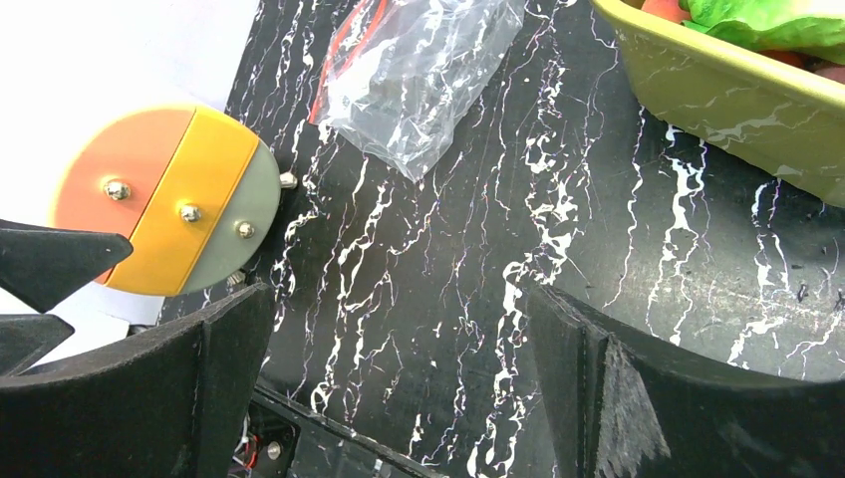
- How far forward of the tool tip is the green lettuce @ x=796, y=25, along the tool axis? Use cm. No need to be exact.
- 13 centimeters
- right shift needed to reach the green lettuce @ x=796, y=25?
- yes
